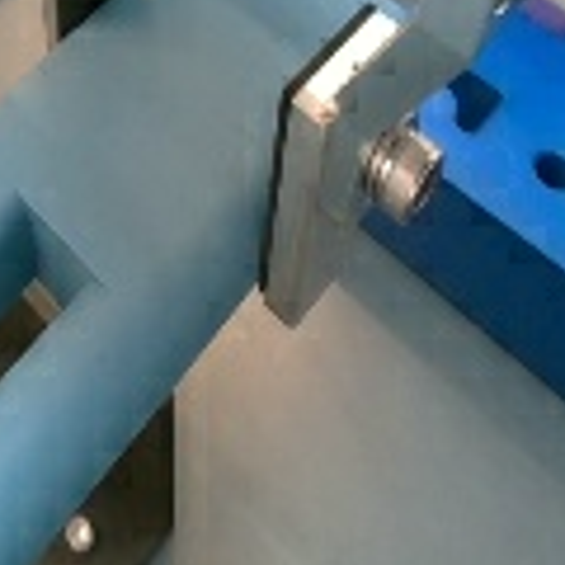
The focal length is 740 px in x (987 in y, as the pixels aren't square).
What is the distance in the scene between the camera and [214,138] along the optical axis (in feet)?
0.437

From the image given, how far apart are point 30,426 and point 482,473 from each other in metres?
0.256

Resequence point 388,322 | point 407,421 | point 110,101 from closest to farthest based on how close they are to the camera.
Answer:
point 110,101 < point 407,421 < point 388,322

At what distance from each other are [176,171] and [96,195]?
0.047 feet

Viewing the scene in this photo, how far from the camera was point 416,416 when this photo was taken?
0.337 m

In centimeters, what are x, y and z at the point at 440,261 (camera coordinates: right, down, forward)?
(7.2, -0.7, 36.3)

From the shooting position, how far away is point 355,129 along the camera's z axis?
0.113 m

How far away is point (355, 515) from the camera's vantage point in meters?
0.310

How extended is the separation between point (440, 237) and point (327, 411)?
0.269 feet

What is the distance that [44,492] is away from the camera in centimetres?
10.7

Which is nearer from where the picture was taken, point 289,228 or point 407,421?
point 289,228

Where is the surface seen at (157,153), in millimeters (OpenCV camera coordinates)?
(-22, -17, 131)

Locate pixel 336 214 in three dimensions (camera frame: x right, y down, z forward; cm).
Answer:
(0.8, -0.8, 12.3)

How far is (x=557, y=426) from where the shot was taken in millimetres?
344

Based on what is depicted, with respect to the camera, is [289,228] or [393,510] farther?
[393,510]

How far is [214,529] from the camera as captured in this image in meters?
0.299

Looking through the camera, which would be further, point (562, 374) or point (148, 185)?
point (562, 374)

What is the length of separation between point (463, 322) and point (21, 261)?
272 millimetres

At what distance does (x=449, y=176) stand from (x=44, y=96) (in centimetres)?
23.7

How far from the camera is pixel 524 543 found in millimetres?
314

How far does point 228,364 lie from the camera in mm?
339

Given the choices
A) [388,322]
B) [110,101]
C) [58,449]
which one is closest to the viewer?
[58,449]

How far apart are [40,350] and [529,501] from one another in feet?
0.851
